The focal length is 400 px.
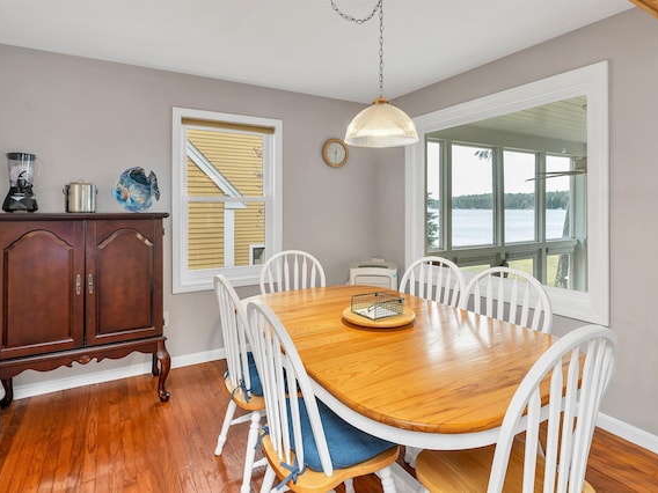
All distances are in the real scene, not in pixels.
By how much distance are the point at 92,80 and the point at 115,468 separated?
2610 mm

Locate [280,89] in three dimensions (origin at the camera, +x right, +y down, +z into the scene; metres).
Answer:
(-0.44, -1.44, 3.64)

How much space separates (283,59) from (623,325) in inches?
112

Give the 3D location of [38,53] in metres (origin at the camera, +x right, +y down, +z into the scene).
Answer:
(-2.02, -1.34, 2.76)

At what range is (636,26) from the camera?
85.9 inches

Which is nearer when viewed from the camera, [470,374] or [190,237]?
[470,374]

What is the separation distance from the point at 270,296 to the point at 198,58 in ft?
6.10

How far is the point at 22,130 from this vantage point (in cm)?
273

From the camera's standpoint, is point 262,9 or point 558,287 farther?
point 558,287

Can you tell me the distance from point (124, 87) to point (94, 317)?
175 centimetres

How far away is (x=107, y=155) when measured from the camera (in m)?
2.98

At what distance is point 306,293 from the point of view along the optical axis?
2.61m

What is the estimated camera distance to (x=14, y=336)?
7.64 feet

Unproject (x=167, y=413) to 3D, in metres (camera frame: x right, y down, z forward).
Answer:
(-1.05, 1.09, 2.58)

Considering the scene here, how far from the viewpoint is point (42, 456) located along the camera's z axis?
2120mm

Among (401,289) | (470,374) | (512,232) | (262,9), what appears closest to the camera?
(470,374)

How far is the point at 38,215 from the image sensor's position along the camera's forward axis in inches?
92.7

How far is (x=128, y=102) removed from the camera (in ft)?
9.99

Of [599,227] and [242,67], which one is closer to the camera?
[599,227]

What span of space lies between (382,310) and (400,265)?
2.01 meters

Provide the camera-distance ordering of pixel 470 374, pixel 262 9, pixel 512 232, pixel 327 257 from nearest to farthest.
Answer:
pixel 470 374
pixel 262 9
pixel 512 232
pixel 327 257

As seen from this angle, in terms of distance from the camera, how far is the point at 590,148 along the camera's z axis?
2.43 metres

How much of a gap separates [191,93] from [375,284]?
7.45 feet
